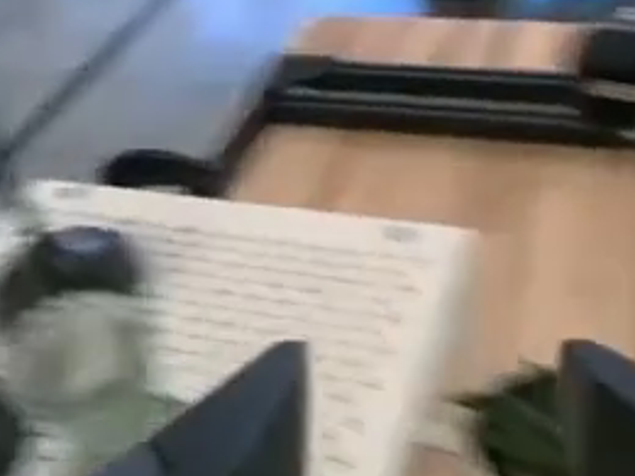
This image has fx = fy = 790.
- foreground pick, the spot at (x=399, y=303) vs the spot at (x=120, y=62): the spot at (x=399, y=303)
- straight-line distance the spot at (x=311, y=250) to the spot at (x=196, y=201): 7 centimeters
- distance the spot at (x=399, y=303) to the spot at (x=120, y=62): 258 centimeters
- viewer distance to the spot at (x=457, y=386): 48 centimeters
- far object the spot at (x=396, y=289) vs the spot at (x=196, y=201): the spot at (x=196, y=201)
